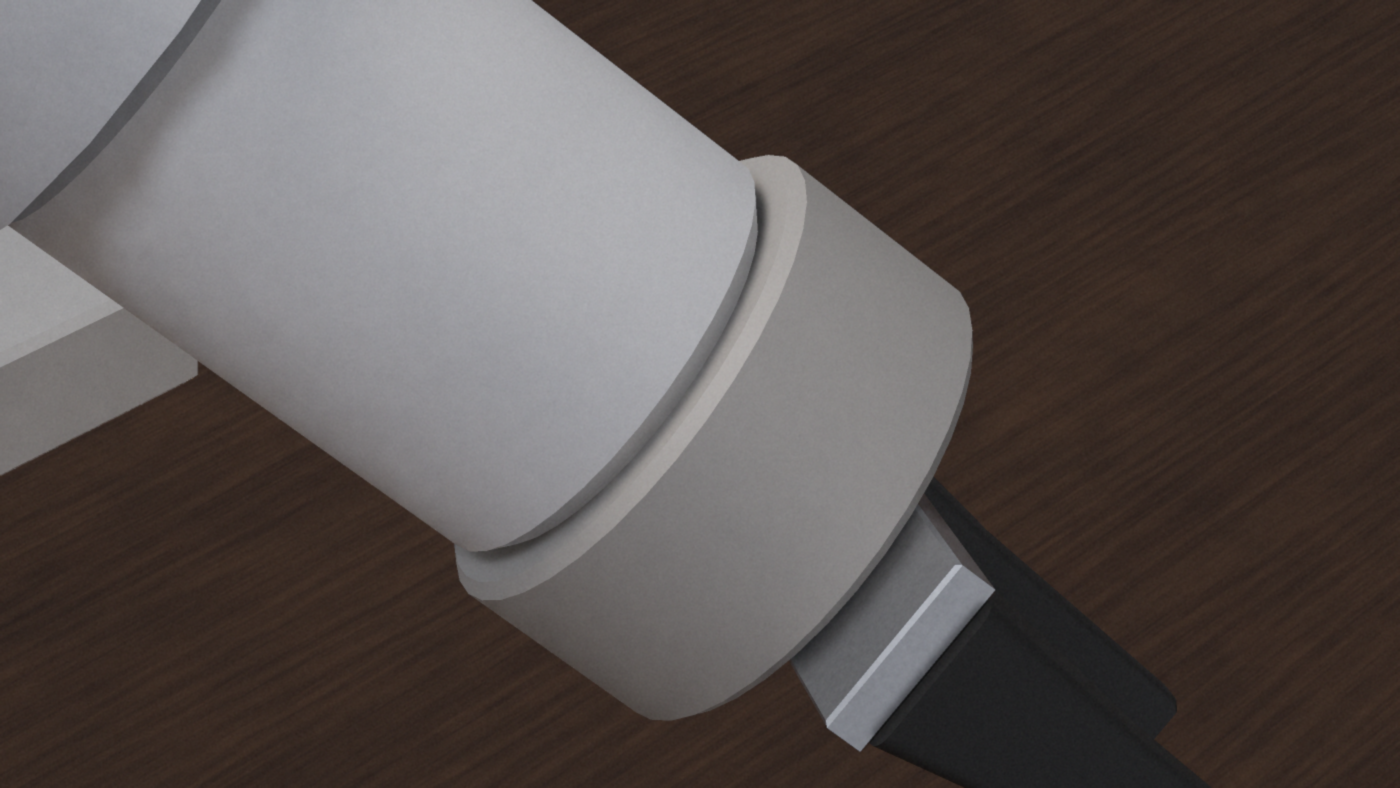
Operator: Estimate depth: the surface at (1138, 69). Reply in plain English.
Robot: Maybe 272 cm.
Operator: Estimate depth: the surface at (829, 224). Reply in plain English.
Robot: Maybe 48 cm.
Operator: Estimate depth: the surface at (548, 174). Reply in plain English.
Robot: Maybe 46 cm.
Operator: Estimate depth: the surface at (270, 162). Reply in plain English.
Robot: Maybe 45 cm.
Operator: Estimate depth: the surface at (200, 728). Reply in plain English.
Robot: Maybe 203 cm.
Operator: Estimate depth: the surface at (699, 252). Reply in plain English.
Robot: Maybe 47 cm.
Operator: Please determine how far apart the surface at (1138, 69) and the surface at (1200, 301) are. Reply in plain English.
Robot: Estimated: 31 cm.
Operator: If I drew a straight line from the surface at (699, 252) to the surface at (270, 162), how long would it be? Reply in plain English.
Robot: The distance is about 5 cm.
